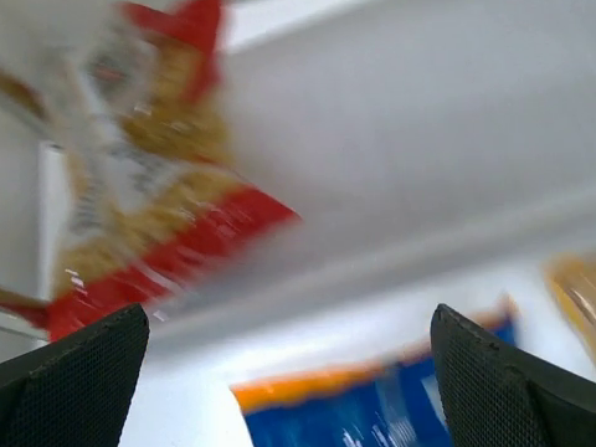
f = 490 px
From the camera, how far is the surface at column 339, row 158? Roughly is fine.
around 32 centimetres
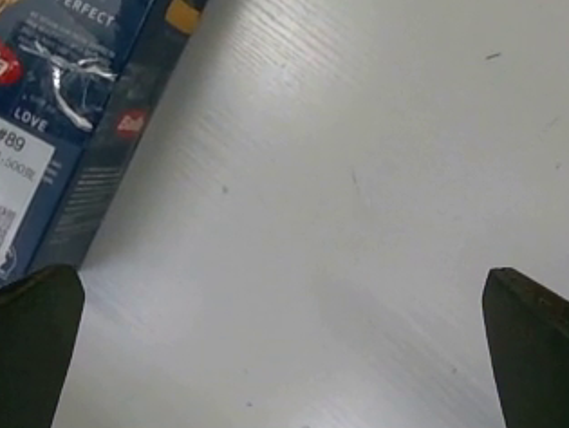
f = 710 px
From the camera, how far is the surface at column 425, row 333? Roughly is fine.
around 39 centimetres
